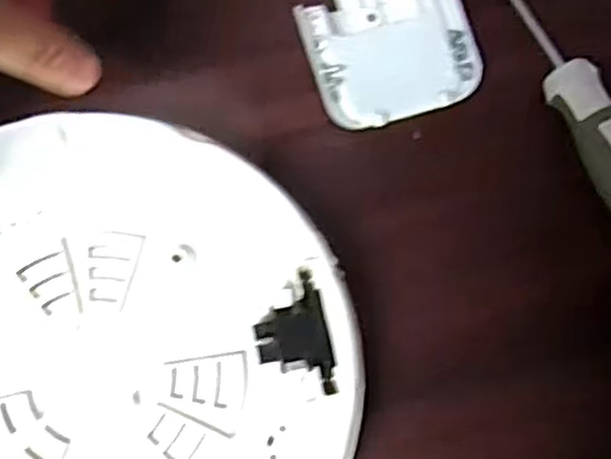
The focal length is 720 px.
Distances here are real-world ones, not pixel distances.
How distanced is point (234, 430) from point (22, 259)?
0.114 meters

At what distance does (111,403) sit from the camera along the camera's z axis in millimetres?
282

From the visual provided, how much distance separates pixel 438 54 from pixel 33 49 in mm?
182

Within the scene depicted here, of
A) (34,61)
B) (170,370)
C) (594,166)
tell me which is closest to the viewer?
(34,61)

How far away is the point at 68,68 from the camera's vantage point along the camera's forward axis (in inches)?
9.62

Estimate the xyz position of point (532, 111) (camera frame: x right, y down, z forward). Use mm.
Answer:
(105, -54, 338)

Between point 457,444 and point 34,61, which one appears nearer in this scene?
point 34,61

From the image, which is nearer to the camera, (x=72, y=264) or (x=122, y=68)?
(x=72, y=264)

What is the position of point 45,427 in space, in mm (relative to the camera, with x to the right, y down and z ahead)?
(-103, 78, 277)

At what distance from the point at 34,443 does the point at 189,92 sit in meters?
0.166

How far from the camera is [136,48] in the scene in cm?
33.5

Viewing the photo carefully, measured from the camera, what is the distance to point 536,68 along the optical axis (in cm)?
34.1

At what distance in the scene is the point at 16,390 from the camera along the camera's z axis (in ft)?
0.921

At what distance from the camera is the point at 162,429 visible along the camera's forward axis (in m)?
0.278

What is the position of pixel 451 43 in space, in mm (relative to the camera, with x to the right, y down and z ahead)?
(67, -84, 334)

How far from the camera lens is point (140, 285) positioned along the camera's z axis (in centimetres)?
29.4

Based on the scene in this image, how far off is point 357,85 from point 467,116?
55 millimetres

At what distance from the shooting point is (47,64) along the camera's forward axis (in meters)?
0.237

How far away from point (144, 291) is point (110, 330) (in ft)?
0.069

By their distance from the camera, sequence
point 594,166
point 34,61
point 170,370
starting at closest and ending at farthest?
point 34,61
point 170,370
point 594,166

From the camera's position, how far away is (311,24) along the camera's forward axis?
329 millimetres

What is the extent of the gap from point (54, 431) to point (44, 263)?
0.069 m
